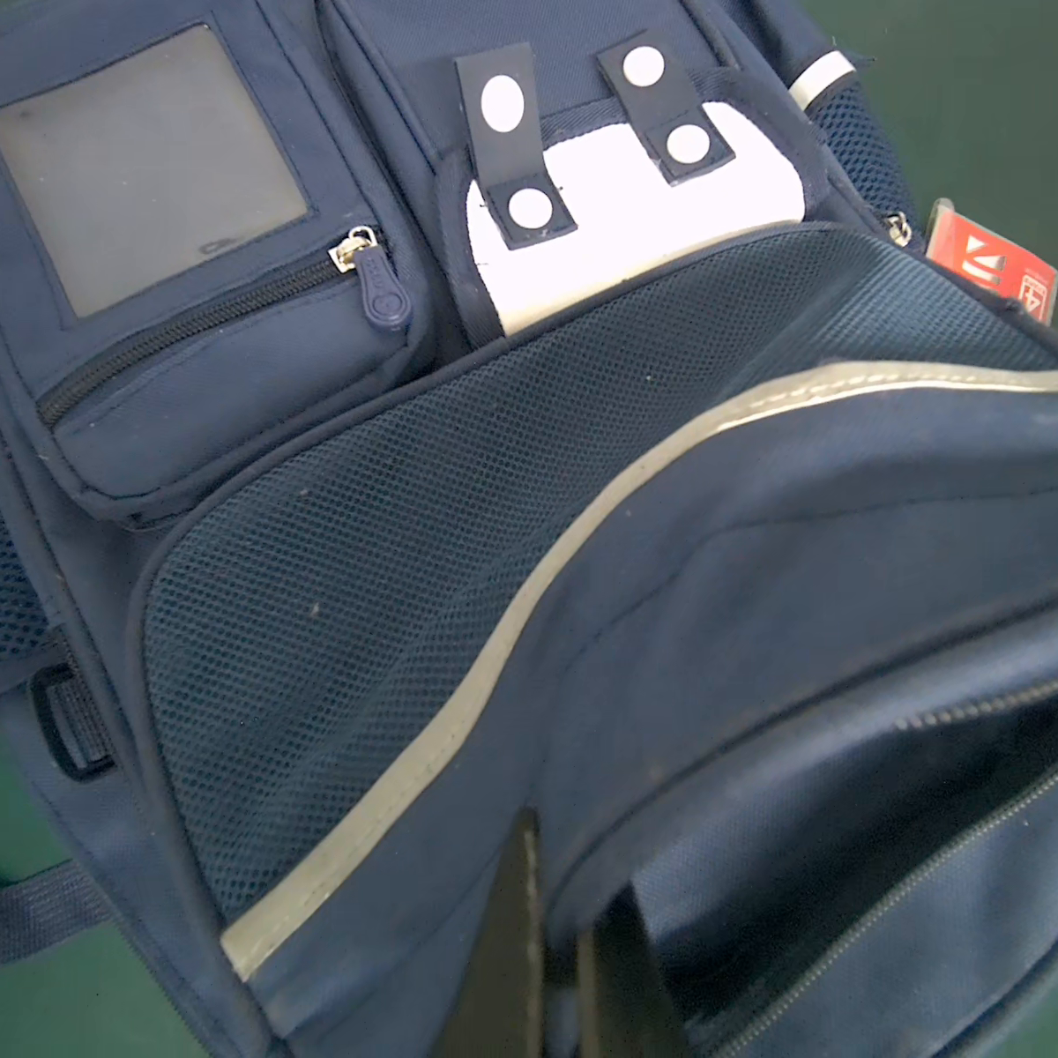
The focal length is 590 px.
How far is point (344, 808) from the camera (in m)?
0.129
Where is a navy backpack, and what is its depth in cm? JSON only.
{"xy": [627, 513], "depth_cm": 13.2}
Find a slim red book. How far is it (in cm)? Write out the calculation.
Pixel: (997, 266)
Endpoints: (929, 223), (1054, 302)
Span in the image = √((1054 - 929)² + (302 - 223)²) = 148 px
Actual span ≈ 8.6 cm
Depth = focal length × actual span / span in the image = 590 × 8.6 / 148 = 34.3 cm
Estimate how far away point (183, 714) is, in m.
0.139
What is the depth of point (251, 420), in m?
0.189
